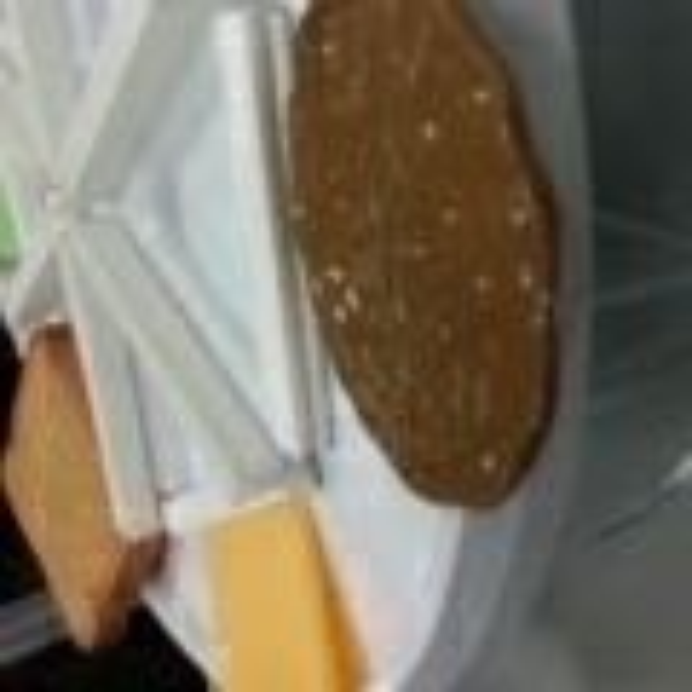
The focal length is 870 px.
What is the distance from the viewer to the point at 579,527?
0.226 m

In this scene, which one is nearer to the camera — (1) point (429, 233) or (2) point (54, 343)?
(1) point (429, 233)

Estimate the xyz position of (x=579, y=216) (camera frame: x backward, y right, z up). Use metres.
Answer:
(-0.114, 0.027, 0.020)

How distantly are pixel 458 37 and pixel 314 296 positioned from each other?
6.6 cm

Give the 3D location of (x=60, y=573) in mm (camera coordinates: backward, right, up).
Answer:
(-296, -105, -67)

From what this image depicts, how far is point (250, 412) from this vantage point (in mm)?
177

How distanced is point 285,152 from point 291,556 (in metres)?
0.089

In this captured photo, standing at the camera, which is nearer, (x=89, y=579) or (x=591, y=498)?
(x=591, y=498)

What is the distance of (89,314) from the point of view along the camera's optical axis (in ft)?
0.720

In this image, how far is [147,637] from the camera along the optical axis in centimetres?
80.3

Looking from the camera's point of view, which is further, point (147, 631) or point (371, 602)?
point (147, 631)

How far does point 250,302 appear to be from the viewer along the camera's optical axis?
7.14 inches

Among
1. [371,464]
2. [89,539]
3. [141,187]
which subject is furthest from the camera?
[89,539]

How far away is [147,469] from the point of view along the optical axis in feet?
0.794

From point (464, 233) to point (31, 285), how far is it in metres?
0.185

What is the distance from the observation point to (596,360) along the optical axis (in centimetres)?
16.6

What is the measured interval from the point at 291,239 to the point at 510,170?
0.231 ft

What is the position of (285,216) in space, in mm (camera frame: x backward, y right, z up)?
(-151, -15, 27)

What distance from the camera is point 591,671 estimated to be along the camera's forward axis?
0.263m

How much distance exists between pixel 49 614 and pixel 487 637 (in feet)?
1.568

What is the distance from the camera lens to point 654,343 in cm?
17.5

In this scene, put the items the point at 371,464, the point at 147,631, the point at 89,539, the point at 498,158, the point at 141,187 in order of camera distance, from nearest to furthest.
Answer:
the point at 498,158, the point at 371,464, the point at 141,187, the point at 89,539, the point at 147,631

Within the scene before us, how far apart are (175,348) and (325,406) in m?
0.040
